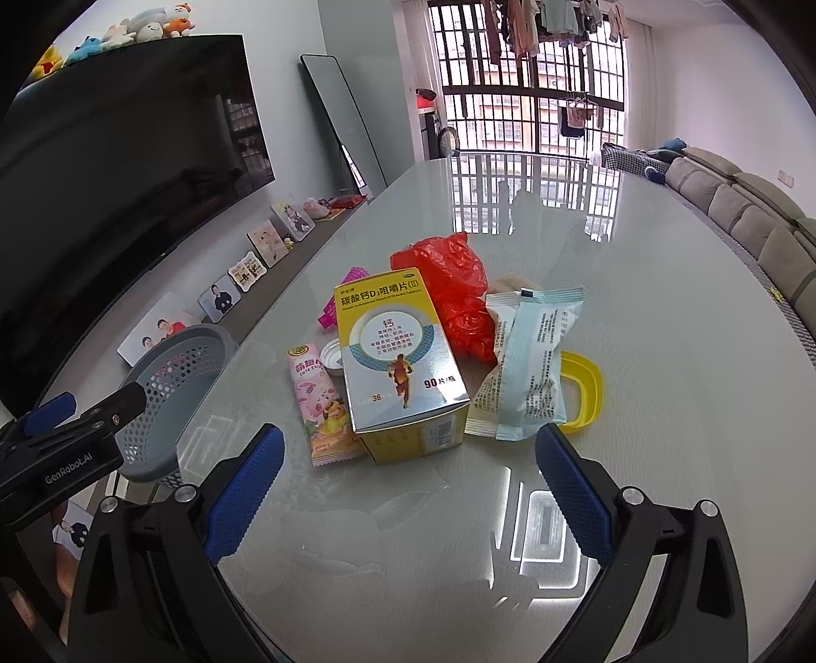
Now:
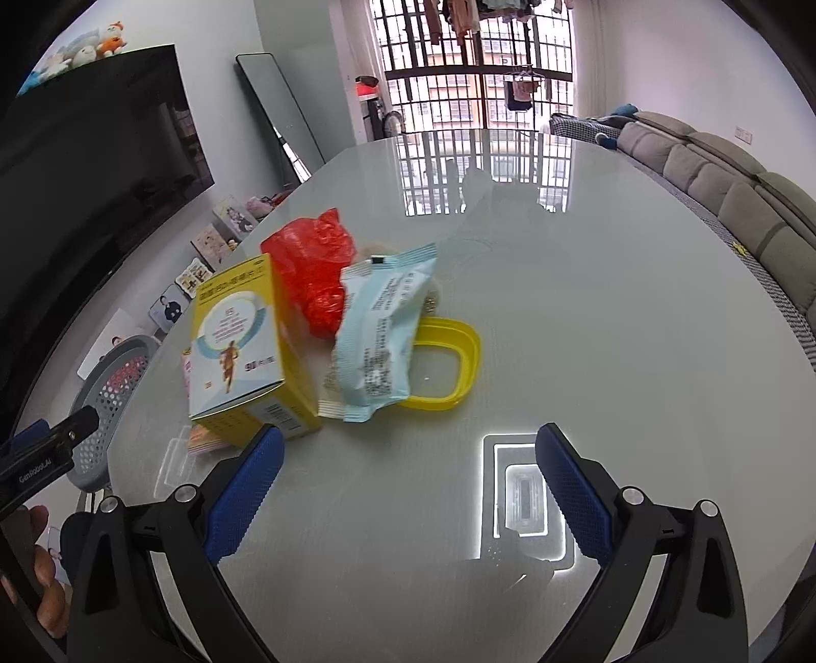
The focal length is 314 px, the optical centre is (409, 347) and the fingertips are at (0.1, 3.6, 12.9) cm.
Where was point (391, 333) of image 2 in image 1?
[552, 364]
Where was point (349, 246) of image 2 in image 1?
[480, 272]
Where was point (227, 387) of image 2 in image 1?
[404, 402]
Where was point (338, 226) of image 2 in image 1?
[469, 250]
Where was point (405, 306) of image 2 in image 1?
[561, 341]
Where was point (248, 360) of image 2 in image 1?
[425, 377]
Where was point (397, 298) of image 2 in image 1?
[557, 334]
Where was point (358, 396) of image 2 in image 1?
[517, 417]
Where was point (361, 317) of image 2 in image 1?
[527, 347]
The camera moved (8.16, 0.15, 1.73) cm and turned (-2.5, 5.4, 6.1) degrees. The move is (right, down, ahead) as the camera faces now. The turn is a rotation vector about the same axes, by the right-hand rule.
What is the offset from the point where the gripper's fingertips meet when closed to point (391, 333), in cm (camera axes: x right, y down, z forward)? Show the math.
Match in image 1: (552, 364)
Lens distortion: too large to triangulate
Estimated depth ~ 17.1 cm
Right of the camera = (x - centre x) * depth / focal length = (391 - 409) * 17.1 / 314 = -1.0 cm
Down from the camera = (y - centre y) * depth / focal length = (333 - 347) * 17.1 / 314 = -0.8 cm
From the fingertips = (right, down, depth) - fingertips = (-1.0, -0.8, 17.1) - (0.1, 3.6, 12.9) = (-1.1, -4.4, 4.2) cm
If I closed now, would that point be between the fingertips? no
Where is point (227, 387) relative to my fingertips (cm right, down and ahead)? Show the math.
Match in image 1: (404, 402)
Lens distortion: too large to triangulate
Estimated depth ~ 14.6 cm
Right of the camera ~ -9.7 cm
Down from the camera ~ 2.1 cm
From the fingertips = (right, down, depth) - fingertips = (-9.7, 2.1, 14.6) - (0.1, 3.6, 12.9) = (-9.8, -1.5, 1.7) cm
If I closed now, would that point be between the fingertips? no
